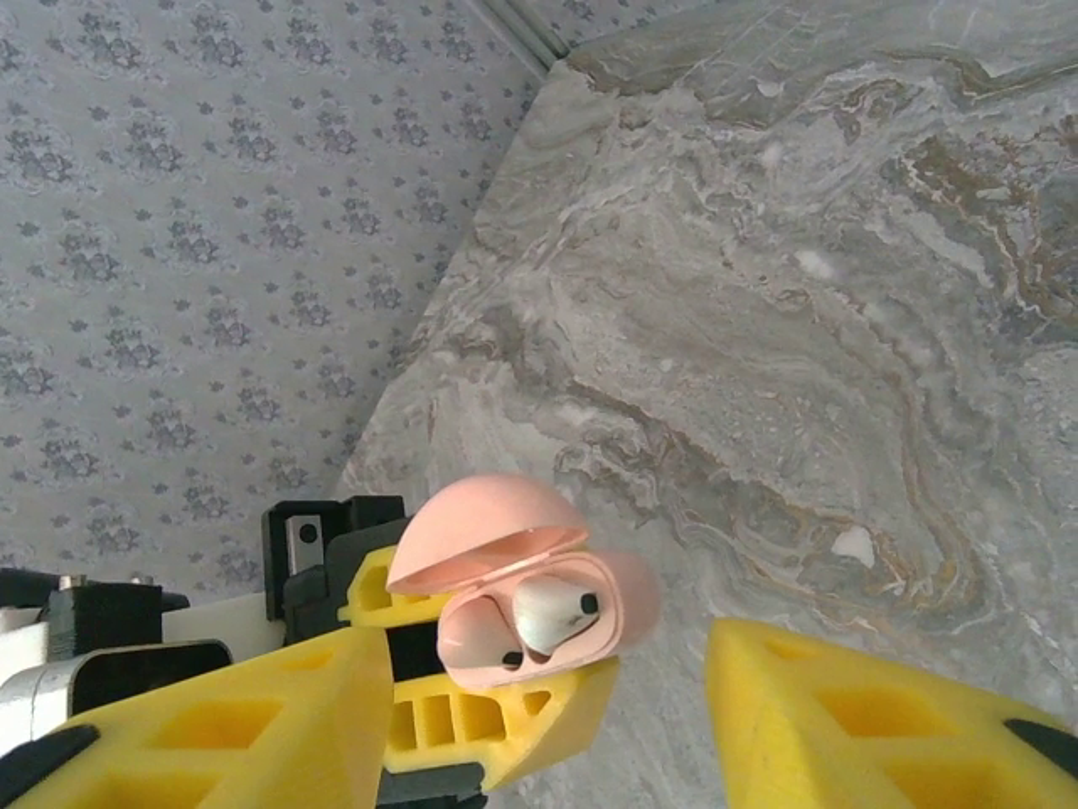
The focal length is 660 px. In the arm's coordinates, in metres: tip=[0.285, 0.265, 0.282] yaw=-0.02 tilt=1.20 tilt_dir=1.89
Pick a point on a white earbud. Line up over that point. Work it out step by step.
White earbud: at (548, 616)
Spot straight below the gripper: (998, 793)
Gap right in the image ≈ -0.015 m
Gap up in the image ≈ 0.014 m
Image right, in the arm's axes = (cos(yaw), sin(yaw)) = (cos(-0.02), sin(-0.02)) = (1.000, -0.020)
Image up, in the arm's axes = (-sin(yaw), cos(yaw)) = (0.020, 1.000)
Move = gap right × image right + gap up × image up = -0.015 × (1.000, -0.020) + 0.014 × (0.020, 1.000) = (-0.015, 0.014) m
Goal = tip + move = (0.285, 0.265) + (-0.015, 0.014) = (0.270, 0.279) m
Distance to move = √((-0.015)² + 0.014²) = 0.021 m
Already lined up (within 0.02 m)? 0.021 ≥ 0.02, so no
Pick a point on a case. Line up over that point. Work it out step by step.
Case: at (489, 514)
Spot straight below the gripper: (998, 793)
Gap right in the image ≈ -0.017 m
Gap up in the image ≈ 0.030 m
Image right, in the arm's axes = (cos(yaw), sin(yaw)) = (cos(-0.02), sin(-0.02)) = (1.000, -0.020)
Image up, in the arm's axes = (-sin(yaw), cos(yaw)) = (0.020, 1.000)
Move = gap right × image right + gap up × image up = -0.017 × (1.000, -0.020) + 0.030 × (0.020, 1.000) = (-0.016, 0.030) m
Goal = tip + move = (0.285, 0.265) + (-0.016, 0.030) = (0.269, 0.295) m
Distance to move = √((-0.016)² + 0.030²) = 0.034 m
Already lined up (within 0.02 m)? 0.034 ≥ 0.02, so no
